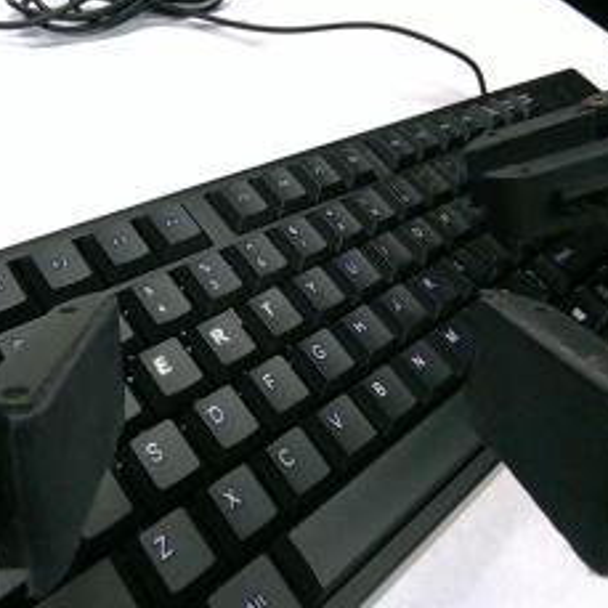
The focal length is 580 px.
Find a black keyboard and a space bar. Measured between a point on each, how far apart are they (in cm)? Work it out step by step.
Black keyboard: at (296, 274), depth ≈ 19.0 cm
Space bar: at (349, 529), depth ≈ 14.2 cm
Offset in the image plane ≈ 6.5 cm
Depth offset = 19.0 − 14.2 = 4.8 cm
Total distance = √(offset in the image plane² + depth offset²) = √(6.5² + 4.8²) = 8.1 cm
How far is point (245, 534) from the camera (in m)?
0.13
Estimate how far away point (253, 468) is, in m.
0.15
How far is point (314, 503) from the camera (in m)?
0.15
